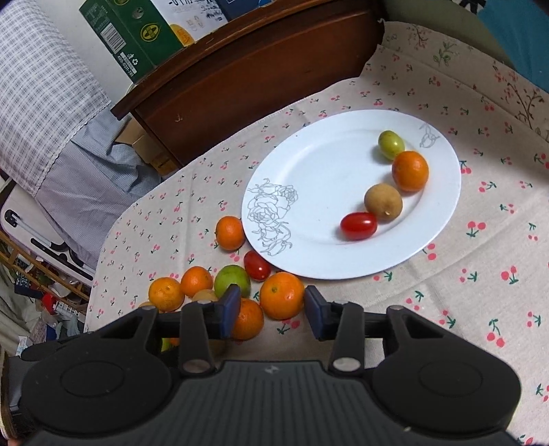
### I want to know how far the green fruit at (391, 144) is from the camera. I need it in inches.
8

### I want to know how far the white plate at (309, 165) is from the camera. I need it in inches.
10

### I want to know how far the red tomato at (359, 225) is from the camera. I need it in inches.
7

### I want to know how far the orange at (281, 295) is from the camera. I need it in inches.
6

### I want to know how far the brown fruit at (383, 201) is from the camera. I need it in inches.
6

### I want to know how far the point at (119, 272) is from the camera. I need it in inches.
13

